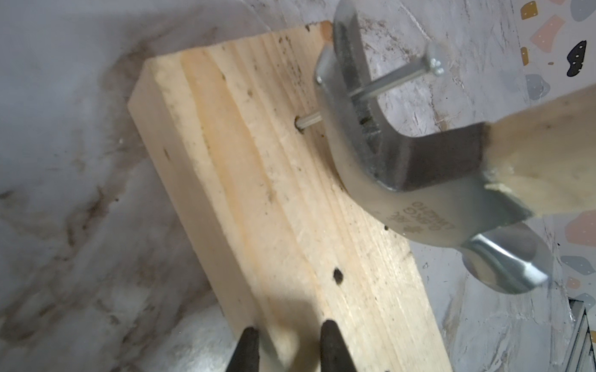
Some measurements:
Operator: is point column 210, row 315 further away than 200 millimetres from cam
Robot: No
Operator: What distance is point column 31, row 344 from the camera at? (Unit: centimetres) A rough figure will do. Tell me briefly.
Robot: Point column 31, row 344 sits 8 centimetres from the camera.
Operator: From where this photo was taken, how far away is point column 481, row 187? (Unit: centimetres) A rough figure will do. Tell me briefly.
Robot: Point column 481, row 187 lies at roughly 8 centimetres from the camera.
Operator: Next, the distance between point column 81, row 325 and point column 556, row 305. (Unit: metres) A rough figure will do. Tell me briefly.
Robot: The distance of point column 81, row 325 from point column 556, row 305 is about 0.54 metres.
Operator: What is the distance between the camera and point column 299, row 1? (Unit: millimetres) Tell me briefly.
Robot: The estimated depth of point column 299, row 1 from the camera is 155 millimetres.
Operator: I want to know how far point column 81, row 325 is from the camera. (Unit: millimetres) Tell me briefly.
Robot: The z-distance from the camera to point column 81, row 325 is 86 millimetres.
